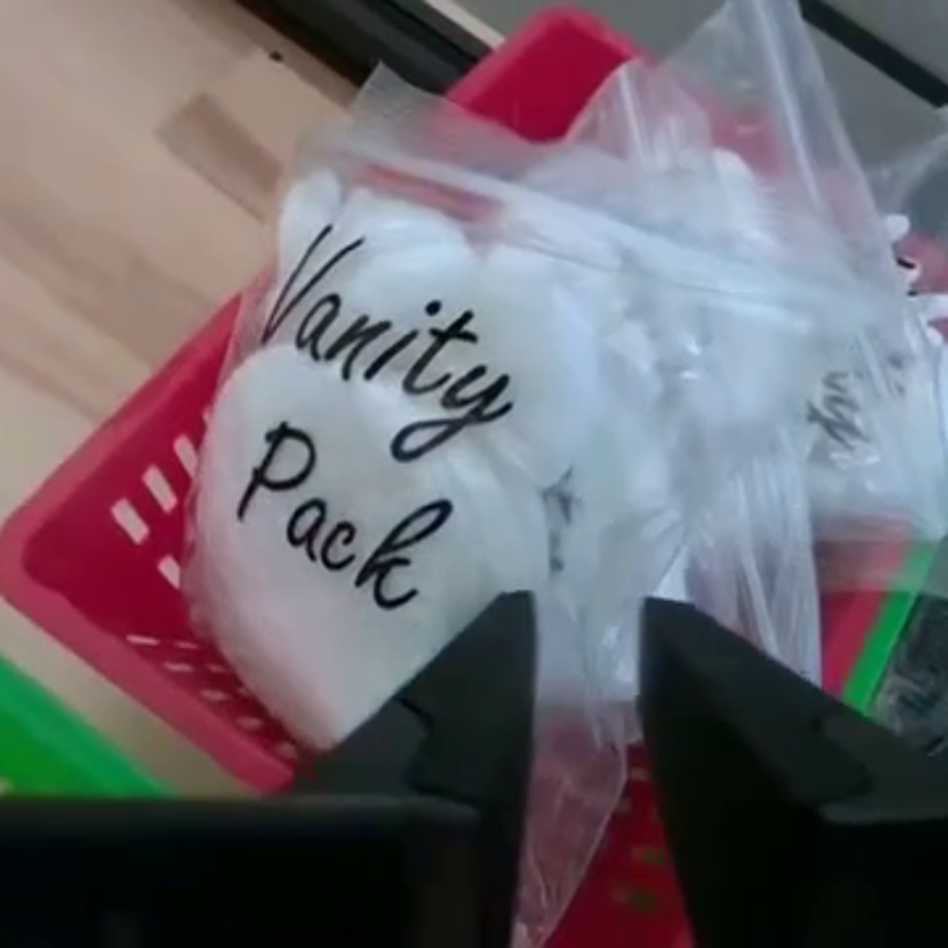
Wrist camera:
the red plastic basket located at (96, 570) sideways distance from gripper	2.8 inches left.
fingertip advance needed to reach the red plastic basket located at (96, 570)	0.7 inches.
